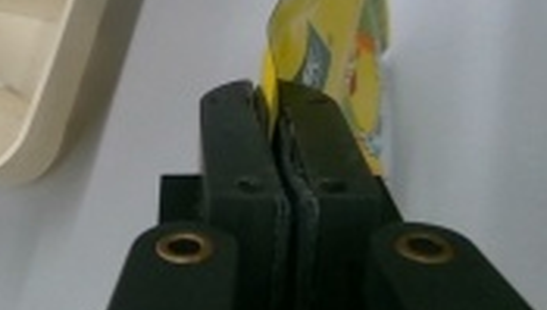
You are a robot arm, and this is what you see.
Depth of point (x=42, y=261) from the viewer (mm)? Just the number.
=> 288
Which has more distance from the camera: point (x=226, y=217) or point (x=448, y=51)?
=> point (x=448, y=51)
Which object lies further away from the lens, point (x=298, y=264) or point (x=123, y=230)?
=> point (x=123, y=230)
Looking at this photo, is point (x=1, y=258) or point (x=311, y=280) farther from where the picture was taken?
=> point (x=1, y=258)
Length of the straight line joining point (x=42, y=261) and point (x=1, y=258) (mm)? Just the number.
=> 19
